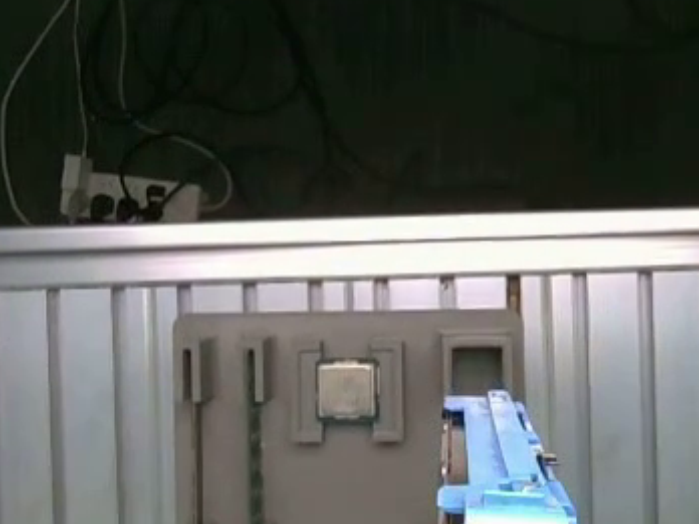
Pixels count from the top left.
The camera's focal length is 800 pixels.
Length of the straight line joining the power strip located at (131,191) and the point at (653,490), in meters? Tell me briefly. Best guess: 1.09 metres.
Please report the distance between the lens and the power strip located at (131,191). I need it in meters. Tell me briefly. It's about 1.38 metres away.
Is the point at (653,490) located more distant from the camera compared to the point at (121,5)? (yes/no) No.
Calculate the distance from the point at (473,129) to the point at (97,77). I need it in meters. Tell me briefly. About 0.64 metres, straight-line.
Looking at this photo, what's the depth of the point at (183,107), in meters? Tell me briefly. The point at (183,107) sits about 1.38 metres away.
